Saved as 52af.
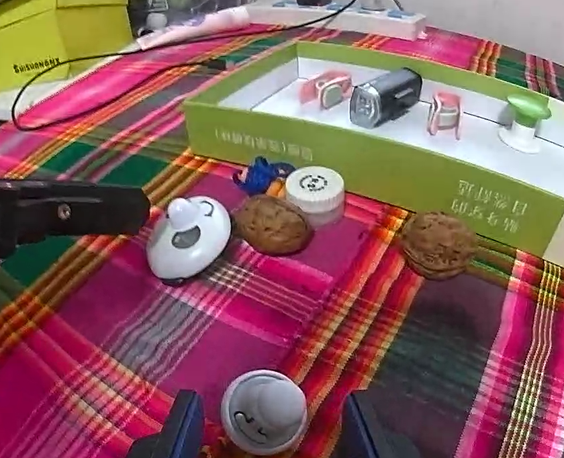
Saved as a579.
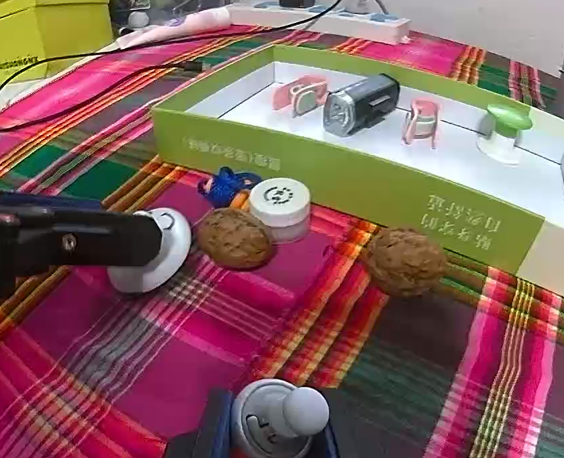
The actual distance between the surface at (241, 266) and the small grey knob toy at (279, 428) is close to 7.9 centimetres.
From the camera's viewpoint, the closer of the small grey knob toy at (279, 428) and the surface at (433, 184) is the small grey knob toy at (279, 428).
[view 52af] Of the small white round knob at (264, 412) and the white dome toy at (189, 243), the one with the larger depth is the white dome toy.
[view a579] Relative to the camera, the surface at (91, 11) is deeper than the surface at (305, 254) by 28.2 centimetres.
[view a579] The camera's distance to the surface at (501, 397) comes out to 12.5 centimetres.
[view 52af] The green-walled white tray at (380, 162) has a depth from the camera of 18.6 centimetres.
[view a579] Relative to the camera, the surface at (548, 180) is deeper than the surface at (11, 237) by 15.6 centimetres.
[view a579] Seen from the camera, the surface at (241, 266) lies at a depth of 16.3 centimetres.
